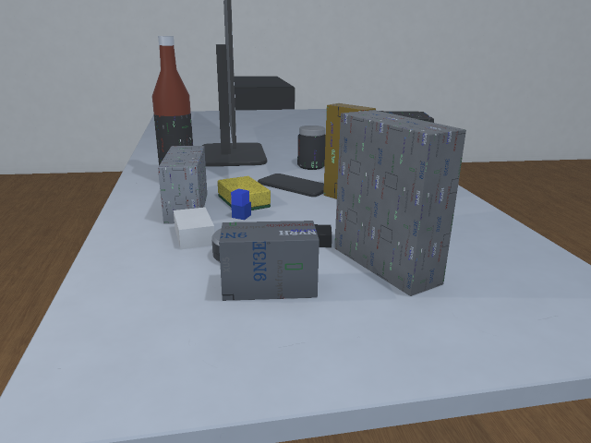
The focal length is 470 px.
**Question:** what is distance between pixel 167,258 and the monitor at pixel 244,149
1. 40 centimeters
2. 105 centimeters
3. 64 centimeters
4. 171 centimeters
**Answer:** 3.

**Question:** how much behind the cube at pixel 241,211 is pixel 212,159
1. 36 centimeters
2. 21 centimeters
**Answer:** 1.

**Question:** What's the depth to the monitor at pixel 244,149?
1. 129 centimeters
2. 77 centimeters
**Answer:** 1.

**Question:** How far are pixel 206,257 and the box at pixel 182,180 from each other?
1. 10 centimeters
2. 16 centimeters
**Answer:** 2.

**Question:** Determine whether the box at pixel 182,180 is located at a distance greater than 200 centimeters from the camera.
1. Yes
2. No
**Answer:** 2.

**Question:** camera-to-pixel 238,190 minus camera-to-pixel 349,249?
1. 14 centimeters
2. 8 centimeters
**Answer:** 1.

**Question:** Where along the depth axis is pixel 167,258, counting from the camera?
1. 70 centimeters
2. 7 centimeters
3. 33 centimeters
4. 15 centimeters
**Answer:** 1.

